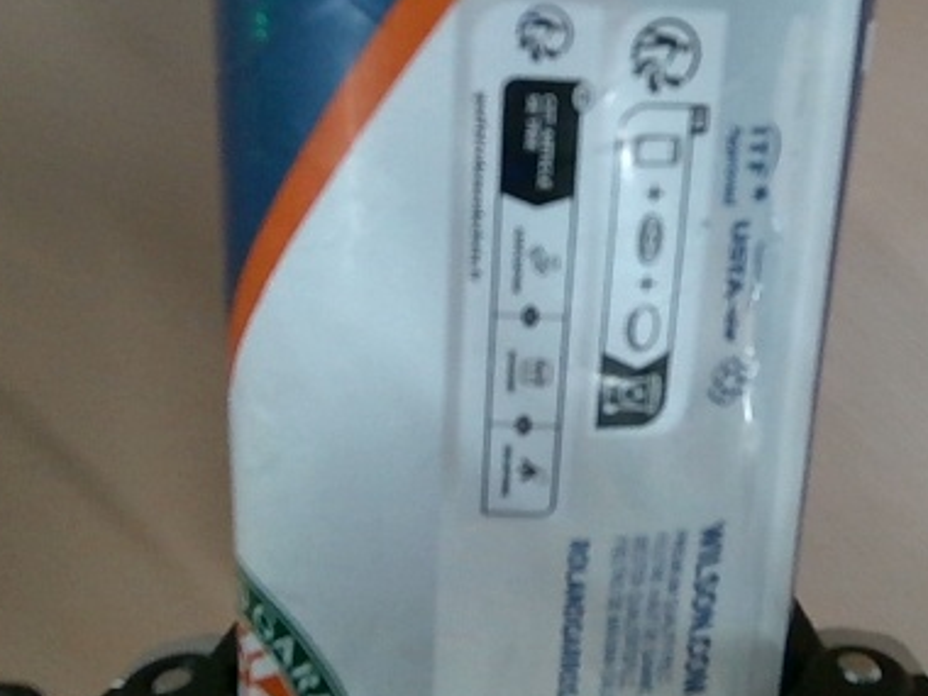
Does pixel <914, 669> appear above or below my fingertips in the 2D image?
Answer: Below.
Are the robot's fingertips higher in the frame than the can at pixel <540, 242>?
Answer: No.
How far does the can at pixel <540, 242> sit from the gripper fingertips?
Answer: Around 3.8 inches.
